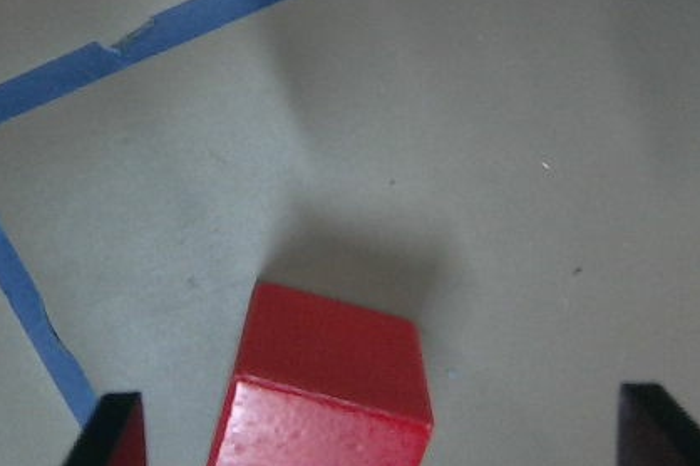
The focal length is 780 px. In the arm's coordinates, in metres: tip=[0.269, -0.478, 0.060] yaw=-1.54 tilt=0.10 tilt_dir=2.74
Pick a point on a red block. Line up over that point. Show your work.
Red block: pixel (327, 421)
Where the gripper would land: (369, 274)
Offset right in the picture ≈ -0.011 m
Offset up in the picture ≈ -0.018 m
Picture right, in the arm's axes = (cos(yaw), sin(yaw)) = (cos(-1.54), sin(-1.54)) = (0.031, -1.000)
Picture up, in the arm's axes = (-sin(yaw), cos(yaw)) = (1.000, 0.031)
Move = offset right × picture right + offset up × picture up = -0.011 × (0.031, -1.000) + (-0.018) × (1.000, 0.031) = (-0.018, 0.010) m
Goal = tip + move = (0.269, -0.478) + (-0.018, 0.010) = (0.251, -0.468) m
Distance to move = √((-0.018)² + 0.010²) = 0.021 m
Lined up already (within 0.02 m)? 0.021 ≥ 0.02, so no
